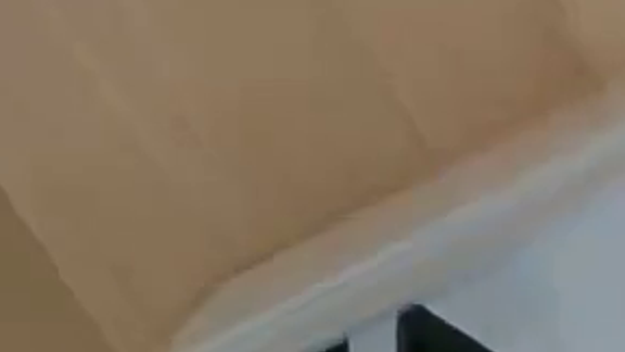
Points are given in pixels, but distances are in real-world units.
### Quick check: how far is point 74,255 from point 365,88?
7.4 cm

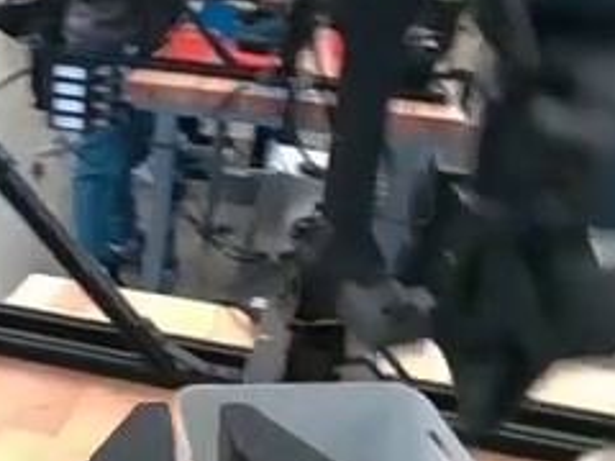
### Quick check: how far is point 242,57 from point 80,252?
146.6 cm

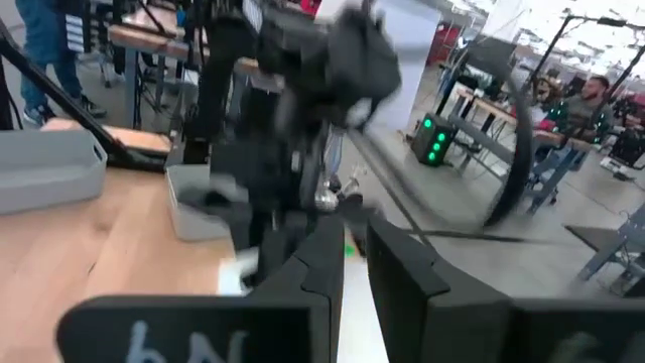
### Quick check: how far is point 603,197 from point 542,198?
187.0 cm

